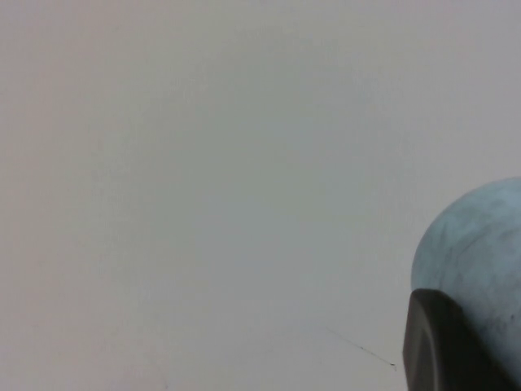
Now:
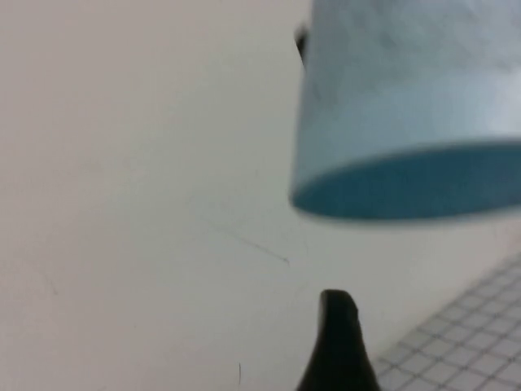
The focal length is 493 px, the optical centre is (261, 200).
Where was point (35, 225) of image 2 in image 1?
[165, 320]
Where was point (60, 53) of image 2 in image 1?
[197, 164]
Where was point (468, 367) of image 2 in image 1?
out of view
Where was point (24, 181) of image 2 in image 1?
[159, 278]
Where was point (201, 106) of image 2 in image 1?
[318, 208]
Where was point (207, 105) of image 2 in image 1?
[324, 207]
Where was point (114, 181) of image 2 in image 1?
[236, 279]
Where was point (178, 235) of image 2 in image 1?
[294, 335]
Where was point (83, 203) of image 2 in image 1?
[208, 300]
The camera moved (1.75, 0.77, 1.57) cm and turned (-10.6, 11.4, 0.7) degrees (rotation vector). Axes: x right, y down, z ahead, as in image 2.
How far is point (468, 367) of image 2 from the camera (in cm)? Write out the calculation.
Same point in image 1: out of view, so can't triangulate
Depth ≈ 69.6 cm
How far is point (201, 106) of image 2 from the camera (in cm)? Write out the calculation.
Same point in image 1: (318, 208)
Lens distortion: small
Without the rotation = (318, 208) rotated by (10.6, -11.4, -0.7) degrees = (219, 116)
Parallax in x = 219 - 201 = 18 px
Pixels from centre = 219 - 261 = -42 px
Depth = (focal length * move right - pixels from centre * move ahead) / parallax = (493 * 1.75 - (-42) * 1.57) / 18 = (862.75 - (-65.94)) / 18 = 928.69 / 18 = 51.6 cm
